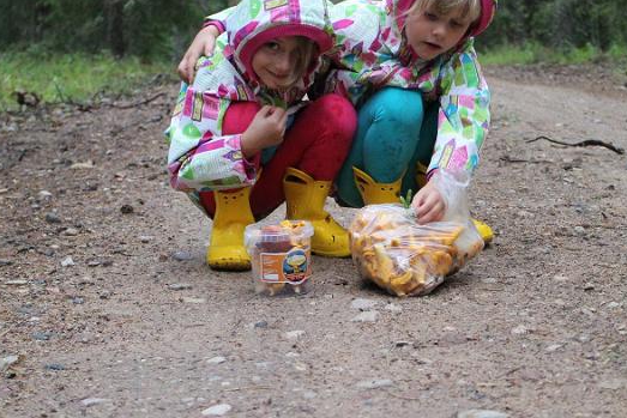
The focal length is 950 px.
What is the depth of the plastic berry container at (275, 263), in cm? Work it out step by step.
Opposite edges: (280, 221), (279, 295)
Actual span ≈ 23.7 cm
Span in pixels = sqrt((280 - 279)^2 + (295 - 221)^2) = 74 px
Distance from the camera = focal length * actual span / span in pixels = 950 * 23.7 / 74 = 304.3 cm
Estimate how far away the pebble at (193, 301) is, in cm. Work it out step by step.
Opposite edges: (181, 300), (205, 301)
Actual span ≈ 7.7 cm
Span in pixels = sqrt((205 - 181)^2 + (301 - 300)^2) = 24 px
Distance from the camera = focal length * actual span / span in pixels = 950 * 7.7 / 24 = 304.8 cm
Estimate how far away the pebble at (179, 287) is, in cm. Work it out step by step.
Opposite edges: (169, 287), (192, 287)
Actual span ≈ 7.7 cm
Span in pixels = 192 - 169 = 23 px
Distance from the camera = focal length * actual span / span in pixels = 950 * 7.7 / 23 = 318.0 cm
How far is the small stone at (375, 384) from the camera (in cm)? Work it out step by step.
Opposite edges: (357, 386), (393, 381)
Actual span ≈ 8.6 cm
Span in pixels = sqrt((393 - 357)^2 + (386 - 381)^2) = 36 px
Distance from the camera = focal length * actual span / span in pixels = 950 * 8.6 / 36 = 226.9 cm
